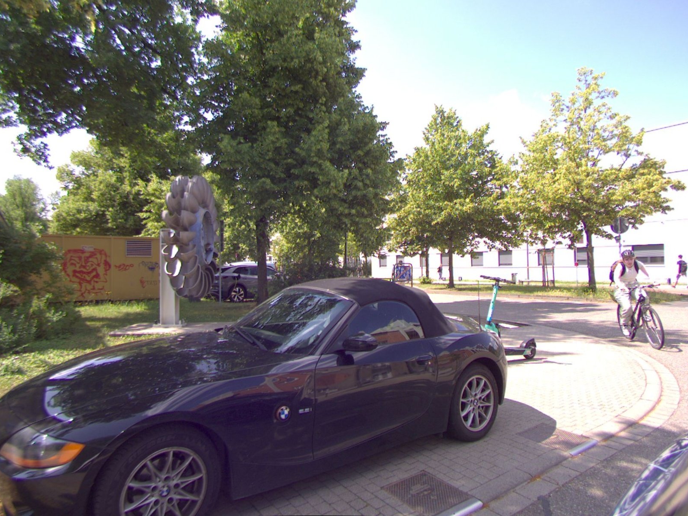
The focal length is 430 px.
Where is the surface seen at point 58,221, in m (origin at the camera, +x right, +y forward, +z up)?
(-19.52, 28.03, 2.38)

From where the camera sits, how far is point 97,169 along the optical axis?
1079 inches

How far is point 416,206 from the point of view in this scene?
2158 centimetres

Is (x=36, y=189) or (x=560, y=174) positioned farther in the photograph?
(x=36, y=189)

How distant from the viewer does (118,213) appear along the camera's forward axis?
26.0m

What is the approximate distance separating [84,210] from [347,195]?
22.5m

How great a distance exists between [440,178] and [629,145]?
8.65m

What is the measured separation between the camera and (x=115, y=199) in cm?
2604

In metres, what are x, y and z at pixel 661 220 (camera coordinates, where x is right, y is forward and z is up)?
(23.04, 32.47, 2.60)

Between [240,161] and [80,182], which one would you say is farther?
[80,182]

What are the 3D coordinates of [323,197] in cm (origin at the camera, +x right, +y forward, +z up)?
(-50, 1025, 141)

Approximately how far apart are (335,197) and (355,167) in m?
1.44

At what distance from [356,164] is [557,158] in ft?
36.2

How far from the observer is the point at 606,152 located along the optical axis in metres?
18.4

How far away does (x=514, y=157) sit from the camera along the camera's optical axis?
19.5 m

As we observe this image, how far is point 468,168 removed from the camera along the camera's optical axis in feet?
71.6

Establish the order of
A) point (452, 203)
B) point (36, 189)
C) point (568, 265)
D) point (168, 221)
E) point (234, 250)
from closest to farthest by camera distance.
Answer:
point (168, 221)
point (452, 203)
point (568, 265)
point (234, 250)
point (36, 189)

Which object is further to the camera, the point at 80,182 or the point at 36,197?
the point at 36,197

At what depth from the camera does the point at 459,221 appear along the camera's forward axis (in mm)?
22180

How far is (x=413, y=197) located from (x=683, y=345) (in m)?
15.0

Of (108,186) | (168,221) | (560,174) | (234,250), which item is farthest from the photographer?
(234,250)

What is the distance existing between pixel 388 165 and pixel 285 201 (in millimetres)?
2752

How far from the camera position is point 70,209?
2574cm
